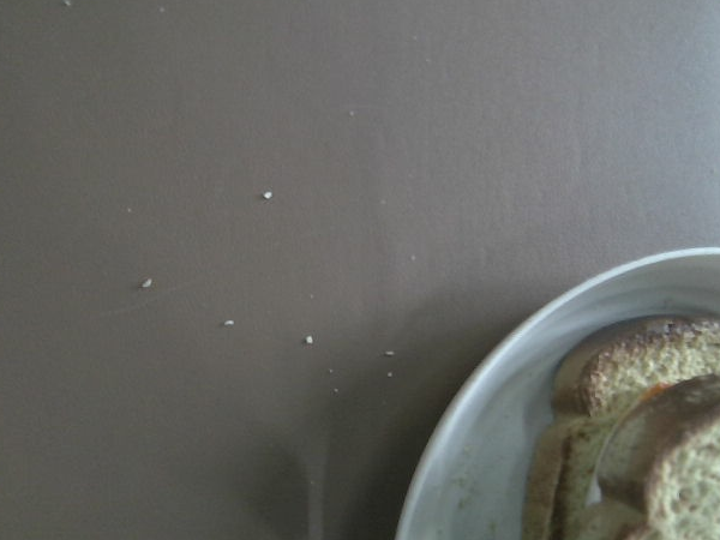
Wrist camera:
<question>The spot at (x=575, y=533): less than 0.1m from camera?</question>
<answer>Nope.</answer>
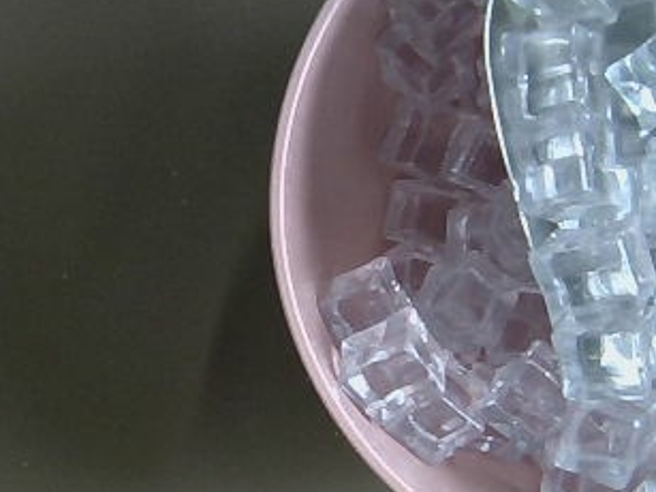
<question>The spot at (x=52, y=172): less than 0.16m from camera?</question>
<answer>Nope.</answer>
